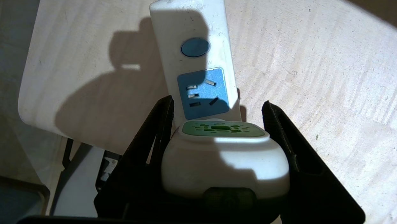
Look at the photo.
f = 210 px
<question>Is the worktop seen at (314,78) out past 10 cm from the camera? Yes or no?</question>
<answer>Yes.</answer>
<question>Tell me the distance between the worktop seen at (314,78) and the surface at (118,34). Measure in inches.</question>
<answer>The distance is about 7.1 in.</answer>
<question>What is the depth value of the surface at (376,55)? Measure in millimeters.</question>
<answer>It's 188 mm away.</answer>
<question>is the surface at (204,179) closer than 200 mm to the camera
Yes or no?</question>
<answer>Yes.</answer>
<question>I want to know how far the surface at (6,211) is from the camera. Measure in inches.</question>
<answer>About 32.6 in.</answer>
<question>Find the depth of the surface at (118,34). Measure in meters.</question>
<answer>The depth is 0.173 m.</answer>
